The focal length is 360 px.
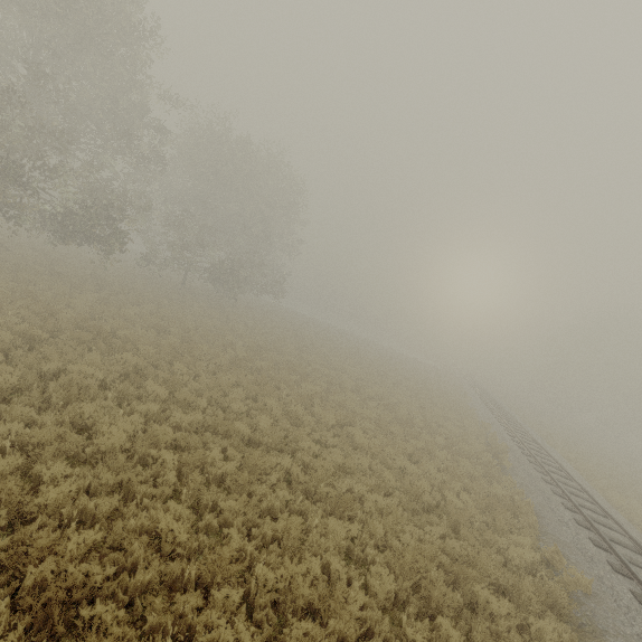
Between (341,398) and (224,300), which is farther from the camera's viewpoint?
(224,300)

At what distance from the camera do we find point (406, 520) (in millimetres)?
9404

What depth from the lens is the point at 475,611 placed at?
7.18 m

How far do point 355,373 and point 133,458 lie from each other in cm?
1804

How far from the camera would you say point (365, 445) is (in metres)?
12.4

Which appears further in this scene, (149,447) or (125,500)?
(149,447)

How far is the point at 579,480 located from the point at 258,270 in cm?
2917

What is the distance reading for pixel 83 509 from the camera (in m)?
5.90

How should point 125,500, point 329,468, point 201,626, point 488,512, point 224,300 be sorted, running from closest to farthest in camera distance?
point 201,626
point 125,500
point 329,468
point 488,512
point 224,300

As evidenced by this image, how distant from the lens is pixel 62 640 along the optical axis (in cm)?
424

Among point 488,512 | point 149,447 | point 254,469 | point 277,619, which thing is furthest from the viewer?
point 488,512

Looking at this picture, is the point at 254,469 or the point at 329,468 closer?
the point at 254,469

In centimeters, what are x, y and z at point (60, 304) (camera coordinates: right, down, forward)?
(-1117, -69, 1529)

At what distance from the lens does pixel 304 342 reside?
30.5 metres

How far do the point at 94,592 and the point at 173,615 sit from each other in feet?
3.76

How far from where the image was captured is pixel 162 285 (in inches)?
1193

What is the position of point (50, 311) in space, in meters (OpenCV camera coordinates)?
(-10.39, -0.36, 13.70)

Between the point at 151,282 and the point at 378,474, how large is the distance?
2719cm

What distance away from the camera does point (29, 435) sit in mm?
7013

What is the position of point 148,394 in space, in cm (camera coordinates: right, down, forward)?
(-521, 221, 1074)

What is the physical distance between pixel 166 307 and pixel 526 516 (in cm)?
2238

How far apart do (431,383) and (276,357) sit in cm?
1970
